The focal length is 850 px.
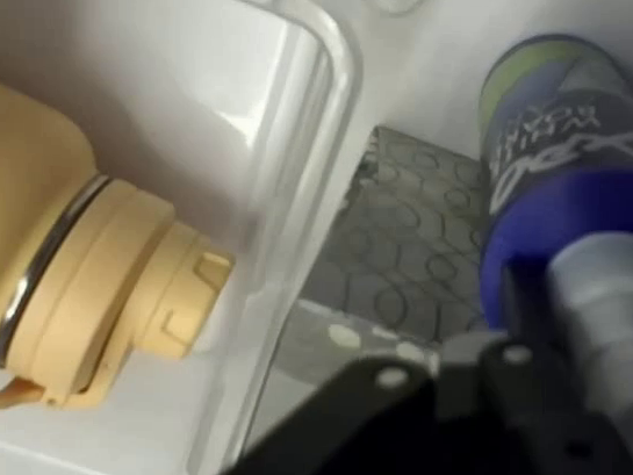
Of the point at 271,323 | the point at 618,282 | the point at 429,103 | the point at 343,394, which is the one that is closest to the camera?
the point at 343,394

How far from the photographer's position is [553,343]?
0.133m

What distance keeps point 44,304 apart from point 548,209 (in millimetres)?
152

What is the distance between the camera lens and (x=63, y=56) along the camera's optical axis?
1.029 feet

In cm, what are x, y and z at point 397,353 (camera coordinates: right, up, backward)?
(1.8, -2.5, -18.3)

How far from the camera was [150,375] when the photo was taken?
36.4cm

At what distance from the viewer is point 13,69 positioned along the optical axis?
0.319 meters

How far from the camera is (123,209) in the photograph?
0.879 feet

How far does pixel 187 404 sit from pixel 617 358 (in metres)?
0.257

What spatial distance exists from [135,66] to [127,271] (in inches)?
3.48

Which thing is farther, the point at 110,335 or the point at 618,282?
the point at 110,335

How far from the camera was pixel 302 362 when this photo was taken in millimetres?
191

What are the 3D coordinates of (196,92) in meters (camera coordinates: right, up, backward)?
(-0.041, 0.051, -0.310)

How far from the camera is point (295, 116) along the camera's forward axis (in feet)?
1.010

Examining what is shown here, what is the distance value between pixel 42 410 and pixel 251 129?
158 mm

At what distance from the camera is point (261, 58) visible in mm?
301

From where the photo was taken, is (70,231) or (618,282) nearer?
(618,282)

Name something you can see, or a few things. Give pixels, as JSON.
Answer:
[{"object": "clear container", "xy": [330, 83]}]
